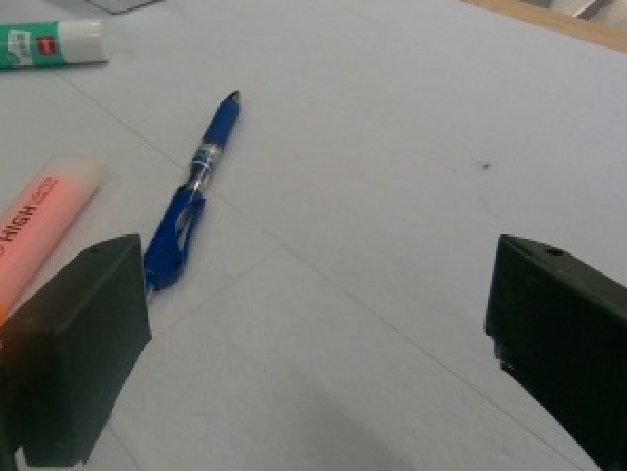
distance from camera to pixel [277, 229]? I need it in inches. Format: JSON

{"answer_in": 7.9}

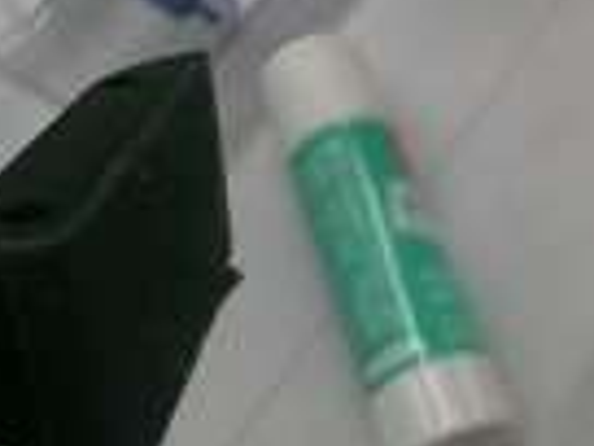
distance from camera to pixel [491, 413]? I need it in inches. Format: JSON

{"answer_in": 6.6}

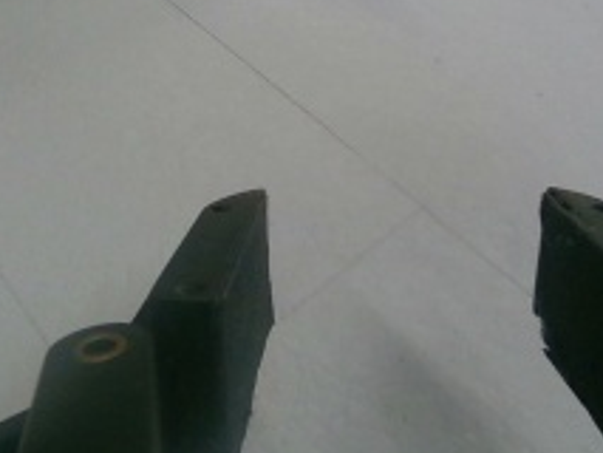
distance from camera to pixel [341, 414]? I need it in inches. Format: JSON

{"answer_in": 5.3}

